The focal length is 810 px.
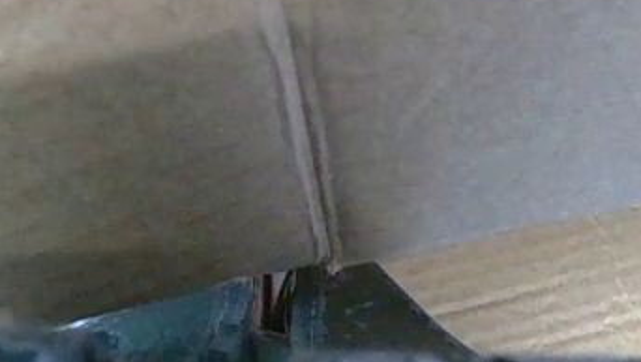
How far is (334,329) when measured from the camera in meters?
0.082

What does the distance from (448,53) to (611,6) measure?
1.5 centimetres

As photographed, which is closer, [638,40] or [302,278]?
[638,40]

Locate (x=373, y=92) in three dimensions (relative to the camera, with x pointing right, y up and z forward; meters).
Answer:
(0.005, 0.008, 0.072)

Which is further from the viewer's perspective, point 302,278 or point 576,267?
point 576,267

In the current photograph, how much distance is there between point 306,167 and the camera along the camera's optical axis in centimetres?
7.8

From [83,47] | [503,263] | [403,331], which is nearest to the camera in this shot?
[83,47]

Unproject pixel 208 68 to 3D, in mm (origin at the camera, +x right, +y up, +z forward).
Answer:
(-9, 9, 66)

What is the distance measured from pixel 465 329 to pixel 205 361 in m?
0.111

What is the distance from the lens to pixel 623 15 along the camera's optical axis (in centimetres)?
7.0

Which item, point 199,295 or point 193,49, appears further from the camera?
point 199,295

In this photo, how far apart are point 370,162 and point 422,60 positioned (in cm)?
1.3

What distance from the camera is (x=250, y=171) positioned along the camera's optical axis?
76 mm

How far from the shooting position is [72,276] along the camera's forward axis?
83mm

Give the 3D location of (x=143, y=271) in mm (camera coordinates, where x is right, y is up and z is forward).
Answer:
(-18, -9, 85)

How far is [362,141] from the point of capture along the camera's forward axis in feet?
0.251

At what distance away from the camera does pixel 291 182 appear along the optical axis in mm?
79

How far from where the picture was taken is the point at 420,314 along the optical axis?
0.088 metres

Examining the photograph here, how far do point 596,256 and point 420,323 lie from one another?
102mm

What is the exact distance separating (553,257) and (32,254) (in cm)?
12.3

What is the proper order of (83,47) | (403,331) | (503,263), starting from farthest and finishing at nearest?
1. (503,263)
2. (403,331)
3. (83,47)

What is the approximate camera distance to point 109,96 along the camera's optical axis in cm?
6.6
